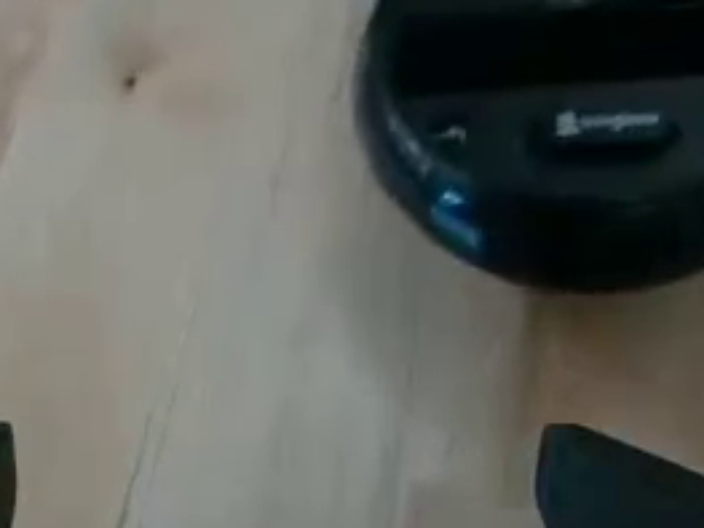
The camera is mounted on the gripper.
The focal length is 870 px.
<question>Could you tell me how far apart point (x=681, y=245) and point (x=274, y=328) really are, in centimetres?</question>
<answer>6.2 centimetres.</answer>
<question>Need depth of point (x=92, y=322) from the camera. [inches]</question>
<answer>5.8 inches.</answer>
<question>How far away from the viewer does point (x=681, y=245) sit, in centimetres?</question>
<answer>12.3 centimetres.</answer>
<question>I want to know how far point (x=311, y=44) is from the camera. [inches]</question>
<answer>7.0 inches.</answer>
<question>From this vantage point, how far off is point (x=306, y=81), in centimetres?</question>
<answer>17.4 centimetres.</answer>
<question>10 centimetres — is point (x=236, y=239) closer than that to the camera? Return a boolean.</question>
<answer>False</answer>
